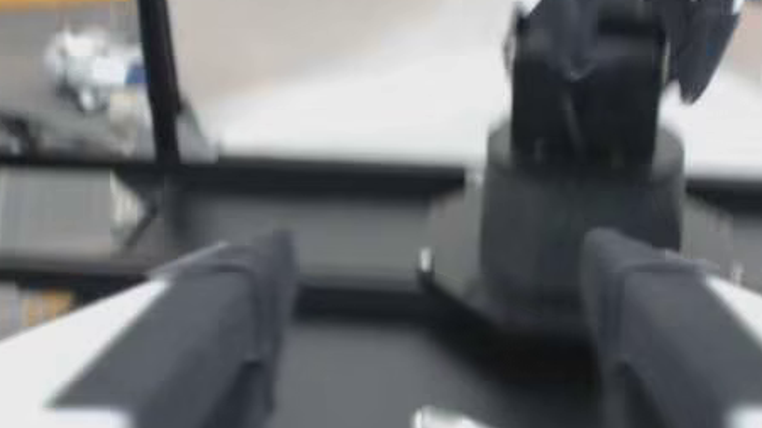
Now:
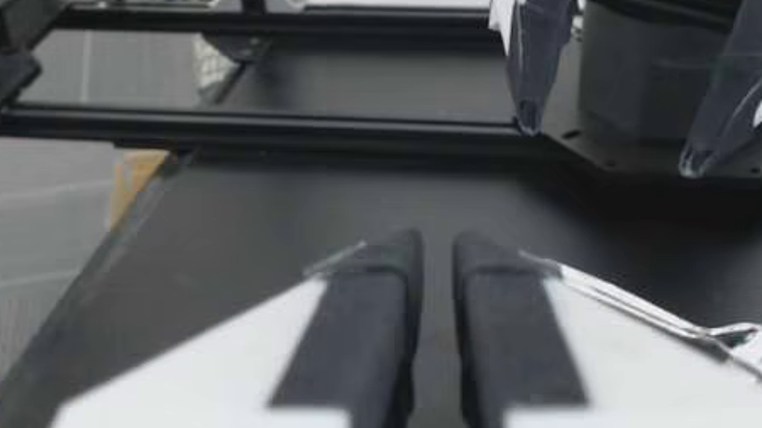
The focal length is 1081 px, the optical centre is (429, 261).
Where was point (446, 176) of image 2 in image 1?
[350, 323]
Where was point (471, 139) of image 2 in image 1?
[376, 287]
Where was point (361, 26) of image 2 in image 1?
[272, 170]
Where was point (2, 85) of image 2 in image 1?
out of view
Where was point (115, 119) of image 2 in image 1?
[22, 262]
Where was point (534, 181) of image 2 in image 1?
[436, 329]
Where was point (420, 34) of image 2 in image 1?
[330, 179]
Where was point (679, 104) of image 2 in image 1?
[574, 257]
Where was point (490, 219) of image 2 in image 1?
[392, 367]
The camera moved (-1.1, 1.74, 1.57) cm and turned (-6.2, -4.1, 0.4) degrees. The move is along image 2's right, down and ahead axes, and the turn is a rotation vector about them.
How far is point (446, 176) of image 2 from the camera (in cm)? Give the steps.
In image 1: (350, 323)
Lens distortion: small
Corrected for the turn = (350, 323) rotated by (6.2, 4.1, -0.4) degrees = (428, 206)
Parallax in y = 206 - 176 = 30 px
Pixels from centre = 206 - 261 = -55 px
Depth = (focal length × move down - pixels from centre × move ahead) / parallax = (1081 × 1.74 - (-55) × 1.57) / 30 = (1880.94 - (-86.35)) / 30 = 1967.29 / 30 = 65.6 cm
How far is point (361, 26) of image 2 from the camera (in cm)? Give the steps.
In image 1: (272, 170)
Lens distortion: small
Corrected for the turn = (272, 170) rotated by (6.2, 4.1, -0.4) degrees = (348, 53)
Parallax in y = 53 - 26 = 27 px
Pixels from centre = 53 - 261 = -208 px
Depth = (focal length × move down - pixels from centre × move ahead) / parallax = (1081 × 1.74 - (-208) × 1.57) / 27 = (1880.94 - (-326.56)) / 27 = 2207.5 / 27 = 81.8 cm
